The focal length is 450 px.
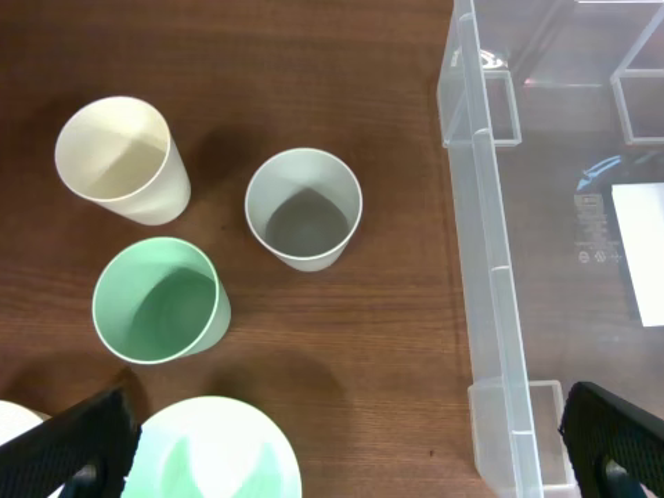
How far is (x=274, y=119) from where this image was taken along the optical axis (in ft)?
1.34

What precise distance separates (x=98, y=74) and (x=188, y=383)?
295 mm

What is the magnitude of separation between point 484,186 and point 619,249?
0.20 metres

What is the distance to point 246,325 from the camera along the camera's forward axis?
0.36 meters

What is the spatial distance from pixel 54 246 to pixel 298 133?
0.732 feet

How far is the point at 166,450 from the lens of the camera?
31.9 centimetres

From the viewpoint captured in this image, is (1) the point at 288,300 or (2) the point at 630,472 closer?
(2) the point at 630,472

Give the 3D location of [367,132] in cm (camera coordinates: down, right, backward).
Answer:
(-10.5, 3.2, -40.5)

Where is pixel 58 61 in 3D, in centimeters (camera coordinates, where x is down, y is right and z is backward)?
(-17.5, -25.4, -42.8)

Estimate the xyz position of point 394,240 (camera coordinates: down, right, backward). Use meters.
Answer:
(-0.008, 0.053, -0.376)

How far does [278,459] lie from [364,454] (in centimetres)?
6.3

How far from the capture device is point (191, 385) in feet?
1.13

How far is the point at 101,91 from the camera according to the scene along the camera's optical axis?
0.42 meters

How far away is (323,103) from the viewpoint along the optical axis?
1.356ft

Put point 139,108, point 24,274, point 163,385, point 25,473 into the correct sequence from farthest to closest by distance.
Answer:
point 24,274 > point 163,385 > point 139,108 > point 25,473

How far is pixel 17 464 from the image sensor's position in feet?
0.22

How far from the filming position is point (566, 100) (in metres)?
0.41

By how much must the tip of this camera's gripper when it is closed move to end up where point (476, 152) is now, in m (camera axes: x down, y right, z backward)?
(-0.090, 0.080, -0.162)

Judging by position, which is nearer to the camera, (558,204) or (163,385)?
(163,385)

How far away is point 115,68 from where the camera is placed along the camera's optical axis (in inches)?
16.75

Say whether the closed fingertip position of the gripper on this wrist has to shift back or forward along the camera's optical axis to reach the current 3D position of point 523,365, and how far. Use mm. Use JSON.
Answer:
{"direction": "forward", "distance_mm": 120}

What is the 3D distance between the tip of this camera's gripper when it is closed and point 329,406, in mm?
259

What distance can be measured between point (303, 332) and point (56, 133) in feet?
0.93

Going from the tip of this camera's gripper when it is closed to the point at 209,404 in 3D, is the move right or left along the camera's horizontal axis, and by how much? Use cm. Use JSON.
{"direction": "left", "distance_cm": 8.5}

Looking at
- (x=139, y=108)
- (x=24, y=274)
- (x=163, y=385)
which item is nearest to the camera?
(x=139, y=108)

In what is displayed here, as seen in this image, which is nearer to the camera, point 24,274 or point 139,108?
point 139,108

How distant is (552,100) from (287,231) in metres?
0.28
